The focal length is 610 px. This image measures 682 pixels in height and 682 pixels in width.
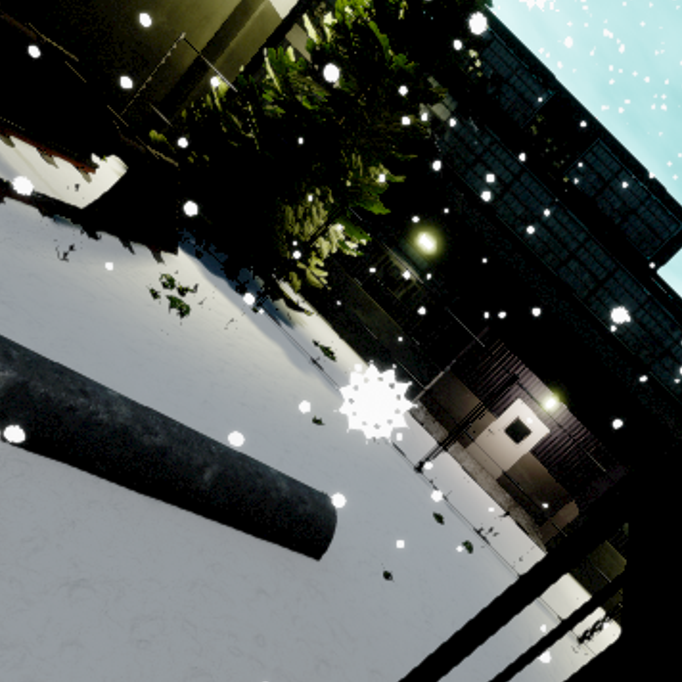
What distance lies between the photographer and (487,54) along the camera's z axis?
21481 millimetres

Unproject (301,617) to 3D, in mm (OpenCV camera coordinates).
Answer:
(-406, 2868, 6055)

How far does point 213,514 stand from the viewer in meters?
6.36

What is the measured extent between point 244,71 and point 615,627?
57.8 ft

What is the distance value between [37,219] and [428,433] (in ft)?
38.7

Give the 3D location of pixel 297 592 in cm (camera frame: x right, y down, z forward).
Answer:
(-46, 273, 638)

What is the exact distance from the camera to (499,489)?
1912cm

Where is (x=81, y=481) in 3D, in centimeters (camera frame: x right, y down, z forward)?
(-223, 126, 549)

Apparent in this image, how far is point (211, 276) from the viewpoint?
548 inches

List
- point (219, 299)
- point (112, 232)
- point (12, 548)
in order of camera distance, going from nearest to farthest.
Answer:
1. point (12, 548)
2. point (112, 232)
3. point (219, 299)

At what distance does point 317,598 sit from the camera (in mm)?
6550

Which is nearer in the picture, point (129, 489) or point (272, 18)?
point (129, 489)

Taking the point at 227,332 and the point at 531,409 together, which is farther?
the point at 531,409

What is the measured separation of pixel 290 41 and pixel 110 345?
1492 cm

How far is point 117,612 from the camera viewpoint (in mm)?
4549

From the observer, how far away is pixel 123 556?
5.07 m

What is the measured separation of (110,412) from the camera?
228 inches

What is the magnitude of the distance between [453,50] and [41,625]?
48.6ft

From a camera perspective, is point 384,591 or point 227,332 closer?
point 384,591

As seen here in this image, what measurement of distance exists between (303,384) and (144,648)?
836 cm

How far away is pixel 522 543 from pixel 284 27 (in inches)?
543

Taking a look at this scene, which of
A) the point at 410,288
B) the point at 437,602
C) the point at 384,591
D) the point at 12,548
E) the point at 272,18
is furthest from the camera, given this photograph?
the point at 410,288

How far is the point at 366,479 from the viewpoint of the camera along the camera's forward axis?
35.5 feet
